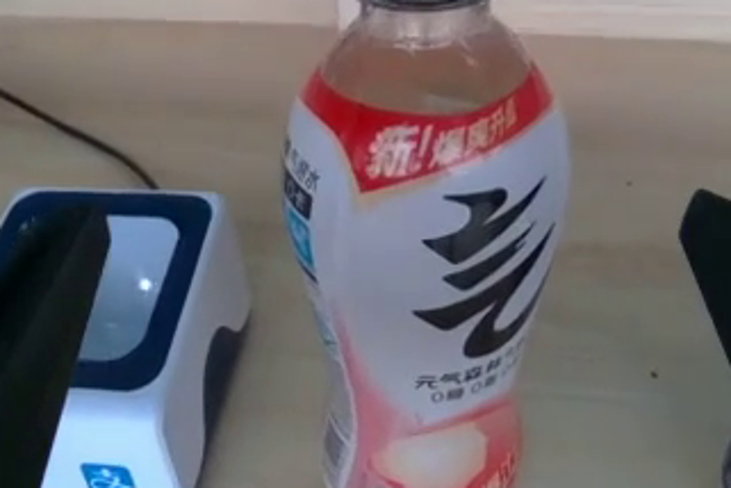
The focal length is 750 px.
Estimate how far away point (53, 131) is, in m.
0.476
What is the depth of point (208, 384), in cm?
27.5
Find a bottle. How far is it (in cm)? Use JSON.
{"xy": [426, 156], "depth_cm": 13.9}
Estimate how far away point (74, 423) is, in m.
0.233
